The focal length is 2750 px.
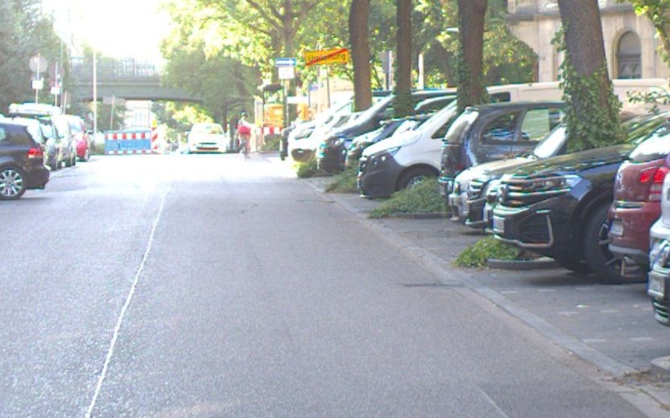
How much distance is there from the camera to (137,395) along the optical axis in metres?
15.0

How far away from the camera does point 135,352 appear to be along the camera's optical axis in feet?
58.1

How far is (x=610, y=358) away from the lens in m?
17.3

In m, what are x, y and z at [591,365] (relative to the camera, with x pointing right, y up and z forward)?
(1.59, -0.96, 17.02)

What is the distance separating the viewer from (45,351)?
17867 millimetres

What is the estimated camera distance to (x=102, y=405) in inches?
571

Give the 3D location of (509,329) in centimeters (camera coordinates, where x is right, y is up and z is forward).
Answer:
(126, -87, 1981)

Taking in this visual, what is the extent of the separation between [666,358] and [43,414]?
185 inches

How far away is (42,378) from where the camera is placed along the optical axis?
52.7 ft

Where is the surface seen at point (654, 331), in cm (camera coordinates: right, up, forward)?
(225, -86, 1938)

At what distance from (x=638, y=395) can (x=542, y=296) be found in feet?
26.3

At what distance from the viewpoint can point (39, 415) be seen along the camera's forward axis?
552 inches

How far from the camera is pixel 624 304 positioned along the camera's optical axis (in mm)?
21703

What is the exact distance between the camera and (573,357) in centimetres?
1751
